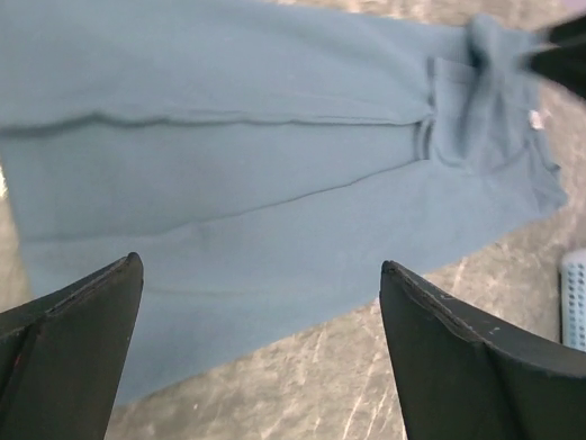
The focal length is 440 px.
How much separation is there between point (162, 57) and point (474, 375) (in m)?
0.308

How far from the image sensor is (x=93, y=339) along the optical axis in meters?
0.109

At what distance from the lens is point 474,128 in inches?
21.31

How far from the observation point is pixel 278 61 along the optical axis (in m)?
0.379

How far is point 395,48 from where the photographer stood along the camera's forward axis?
0.468m

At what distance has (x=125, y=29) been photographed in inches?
11.97

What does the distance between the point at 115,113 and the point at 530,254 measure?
555 mm

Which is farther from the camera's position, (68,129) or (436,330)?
(68,129)

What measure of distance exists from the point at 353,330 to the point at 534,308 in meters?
0.334

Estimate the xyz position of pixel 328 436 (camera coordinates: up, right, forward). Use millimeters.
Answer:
(-192, 32, 391)

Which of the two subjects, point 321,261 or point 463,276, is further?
point 463,276

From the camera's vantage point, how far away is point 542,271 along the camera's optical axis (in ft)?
2.045

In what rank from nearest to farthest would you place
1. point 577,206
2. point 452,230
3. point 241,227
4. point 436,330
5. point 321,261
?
point 436,330 < point 241,227 < point 321,261 < point 452,230 < point 577,206

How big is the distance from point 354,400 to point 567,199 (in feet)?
1.596

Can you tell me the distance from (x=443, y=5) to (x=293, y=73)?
0.256 metres

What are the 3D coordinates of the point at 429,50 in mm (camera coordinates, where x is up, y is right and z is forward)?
(193, 154, 501)

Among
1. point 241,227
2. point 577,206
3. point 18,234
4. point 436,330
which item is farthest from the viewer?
point 577,206

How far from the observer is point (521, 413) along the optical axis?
6.4 cm

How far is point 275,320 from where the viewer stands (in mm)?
364

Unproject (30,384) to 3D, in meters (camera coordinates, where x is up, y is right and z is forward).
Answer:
(-0.031, -0.050, 0.082)

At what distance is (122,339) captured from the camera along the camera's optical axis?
129 mm

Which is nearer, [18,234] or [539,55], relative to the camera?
[18,234]

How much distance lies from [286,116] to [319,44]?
0.086 metres
